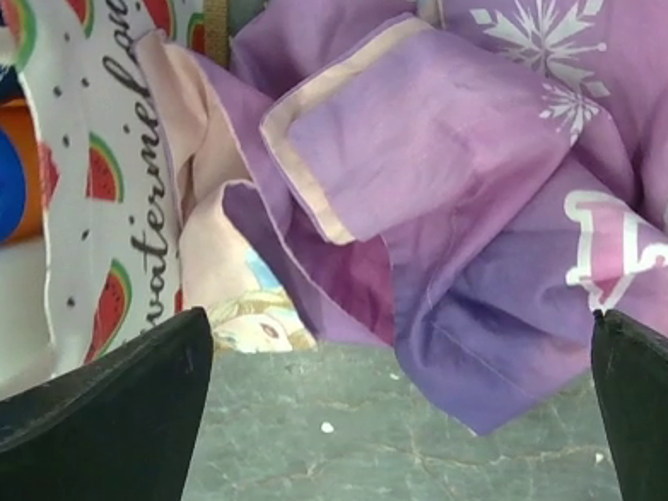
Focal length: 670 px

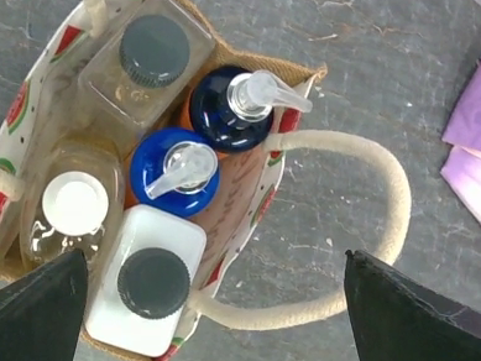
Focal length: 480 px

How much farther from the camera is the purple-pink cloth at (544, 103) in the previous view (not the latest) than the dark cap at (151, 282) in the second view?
3.9 centimetres
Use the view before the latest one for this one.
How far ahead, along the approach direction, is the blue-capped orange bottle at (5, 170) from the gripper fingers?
approx. 10.0 centimetres
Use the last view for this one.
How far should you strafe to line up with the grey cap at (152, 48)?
left: 3.2 centimetres
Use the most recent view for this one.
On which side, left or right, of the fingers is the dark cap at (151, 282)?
left
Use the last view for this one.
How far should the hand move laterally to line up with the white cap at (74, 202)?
left: 6.4 centimetres
